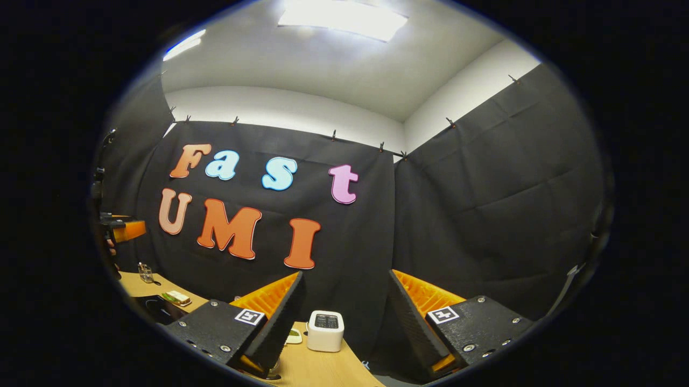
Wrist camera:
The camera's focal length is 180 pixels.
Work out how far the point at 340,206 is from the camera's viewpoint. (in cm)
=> roughly 106 cm
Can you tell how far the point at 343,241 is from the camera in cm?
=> roughly 101 cm
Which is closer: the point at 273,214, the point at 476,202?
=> the point at 476,202
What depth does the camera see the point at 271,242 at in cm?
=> roughly 90 cm
